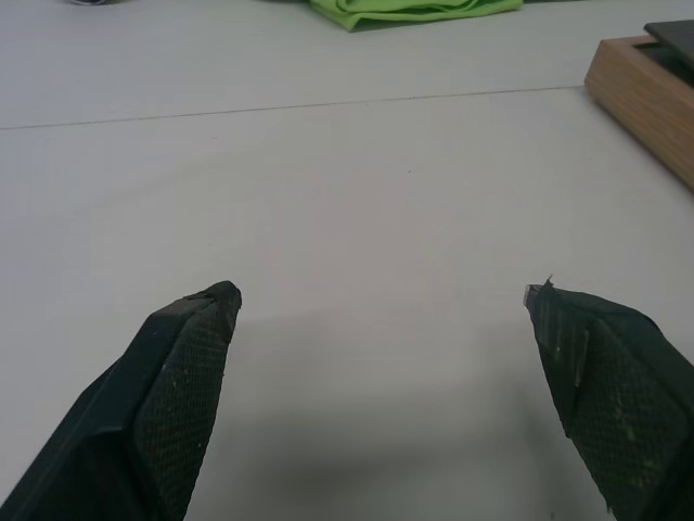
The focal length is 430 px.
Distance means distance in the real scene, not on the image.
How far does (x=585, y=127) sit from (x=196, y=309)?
8.53 inches

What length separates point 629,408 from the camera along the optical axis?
64mm

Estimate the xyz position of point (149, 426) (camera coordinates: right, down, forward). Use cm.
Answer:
(-2.8, 2.3, 6.0)

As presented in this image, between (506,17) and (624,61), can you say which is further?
(506,17)

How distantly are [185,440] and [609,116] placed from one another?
0.816 ft

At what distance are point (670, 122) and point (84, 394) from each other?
0.229m

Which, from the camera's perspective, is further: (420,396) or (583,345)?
(420,396)

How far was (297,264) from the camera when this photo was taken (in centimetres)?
15.0

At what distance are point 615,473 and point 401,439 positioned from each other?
0.159 feet

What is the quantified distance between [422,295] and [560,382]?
5.8cm

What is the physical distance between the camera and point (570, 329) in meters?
0.079

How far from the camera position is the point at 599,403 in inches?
2.78

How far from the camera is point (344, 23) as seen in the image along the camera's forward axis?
31.2 centimetres

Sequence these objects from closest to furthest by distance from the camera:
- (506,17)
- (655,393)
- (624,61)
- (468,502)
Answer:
(655,393), (468,502), (624,61), (506,17)

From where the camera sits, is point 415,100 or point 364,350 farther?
point 415,100

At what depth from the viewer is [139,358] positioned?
65 mm

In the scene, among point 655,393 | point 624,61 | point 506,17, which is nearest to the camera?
point 655,393

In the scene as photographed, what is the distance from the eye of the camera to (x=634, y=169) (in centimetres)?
19.0

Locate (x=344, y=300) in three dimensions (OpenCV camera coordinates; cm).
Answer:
(-0.1, 1.2, 13.6)

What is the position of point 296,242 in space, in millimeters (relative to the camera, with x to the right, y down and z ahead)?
(-19, -7, 160)

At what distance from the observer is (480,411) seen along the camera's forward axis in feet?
0.353

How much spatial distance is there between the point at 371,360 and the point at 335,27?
0.945ft

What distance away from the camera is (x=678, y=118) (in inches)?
7.01
